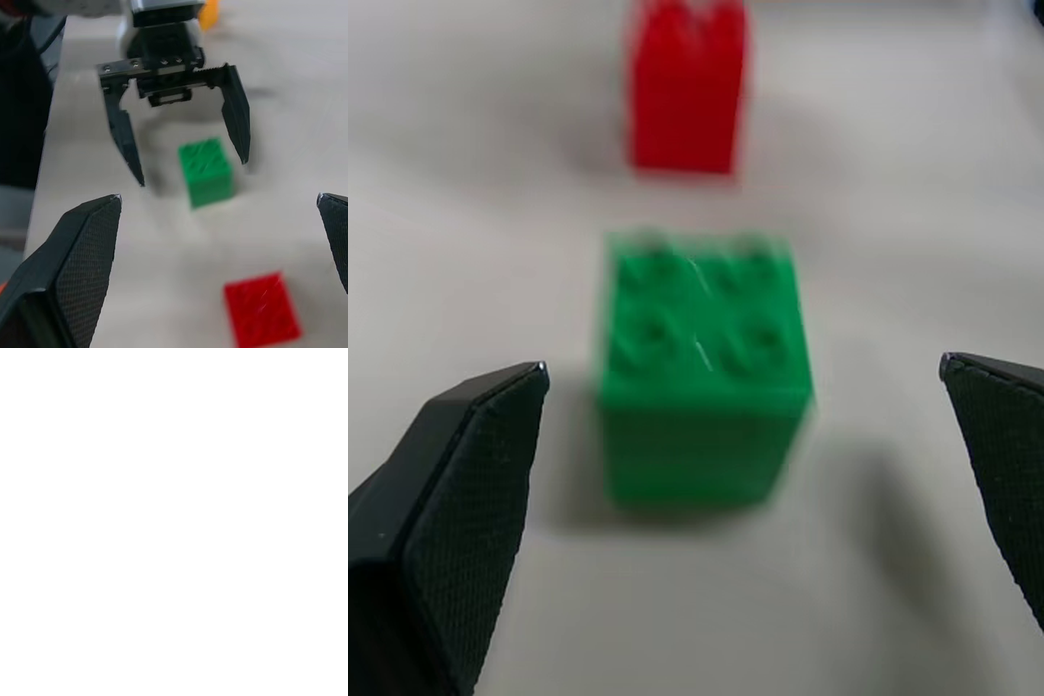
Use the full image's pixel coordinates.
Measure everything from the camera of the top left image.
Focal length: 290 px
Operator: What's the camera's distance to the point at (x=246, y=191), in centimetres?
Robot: 20.8cm
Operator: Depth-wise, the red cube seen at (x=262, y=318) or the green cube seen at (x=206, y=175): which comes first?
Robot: the red cube
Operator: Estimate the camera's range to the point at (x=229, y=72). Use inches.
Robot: 8.7in
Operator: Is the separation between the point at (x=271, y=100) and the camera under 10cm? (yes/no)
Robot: no
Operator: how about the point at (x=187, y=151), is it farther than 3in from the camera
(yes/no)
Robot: yes
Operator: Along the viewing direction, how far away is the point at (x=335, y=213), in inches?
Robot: 3.4in
